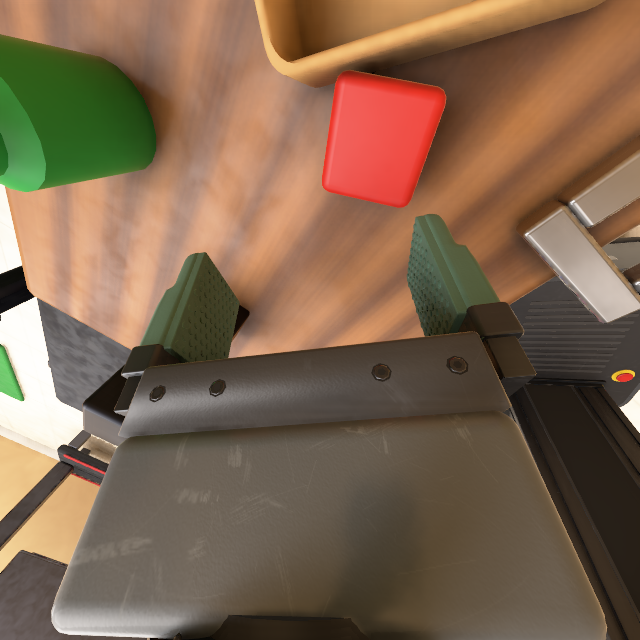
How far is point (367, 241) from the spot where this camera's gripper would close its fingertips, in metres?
0.070

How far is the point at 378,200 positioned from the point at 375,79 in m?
0.043

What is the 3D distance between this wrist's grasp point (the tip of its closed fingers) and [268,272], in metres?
0.095

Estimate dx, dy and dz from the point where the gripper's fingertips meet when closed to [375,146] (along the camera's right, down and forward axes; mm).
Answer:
(27, -47, -19)

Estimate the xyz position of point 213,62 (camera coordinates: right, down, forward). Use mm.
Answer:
(-58, -141, 140)

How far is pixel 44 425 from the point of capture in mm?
3128

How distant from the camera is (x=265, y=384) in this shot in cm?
6.6

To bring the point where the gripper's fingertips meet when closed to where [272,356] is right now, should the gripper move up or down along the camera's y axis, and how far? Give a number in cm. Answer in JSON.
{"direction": "down", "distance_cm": 3.7}

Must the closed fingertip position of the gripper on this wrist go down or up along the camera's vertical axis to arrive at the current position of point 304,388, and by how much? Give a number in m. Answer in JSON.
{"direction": "down", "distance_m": 0.044}

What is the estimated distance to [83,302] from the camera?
0.294m

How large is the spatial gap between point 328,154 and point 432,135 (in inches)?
1.73

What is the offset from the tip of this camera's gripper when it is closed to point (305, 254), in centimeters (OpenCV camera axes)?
(-0.8, -2.3, 6.8)

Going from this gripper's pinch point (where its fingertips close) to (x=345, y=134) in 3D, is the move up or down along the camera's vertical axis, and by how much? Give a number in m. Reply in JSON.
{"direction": "up", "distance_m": 0.052}

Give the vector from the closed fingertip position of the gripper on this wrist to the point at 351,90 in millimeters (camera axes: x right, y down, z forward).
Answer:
(16, -63, -28)

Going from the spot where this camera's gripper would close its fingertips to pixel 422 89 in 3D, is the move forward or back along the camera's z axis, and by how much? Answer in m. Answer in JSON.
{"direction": "back", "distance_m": 0.032}

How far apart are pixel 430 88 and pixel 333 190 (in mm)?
51

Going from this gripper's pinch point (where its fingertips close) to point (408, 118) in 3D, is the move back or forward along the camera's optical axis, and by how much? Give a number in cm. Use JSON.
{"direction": "back", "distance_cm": 2.7}

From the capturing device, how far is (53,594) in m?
2.205

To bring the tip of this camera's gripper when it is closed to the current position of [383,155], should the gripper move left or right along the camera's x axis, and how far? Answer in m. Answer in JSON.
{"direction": "right", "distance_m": 0.031}

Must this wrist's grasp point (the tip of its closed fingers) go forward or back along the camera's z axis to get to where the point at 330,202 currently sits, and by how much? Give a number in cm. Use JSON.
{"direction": "forward", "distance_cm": 4.2}
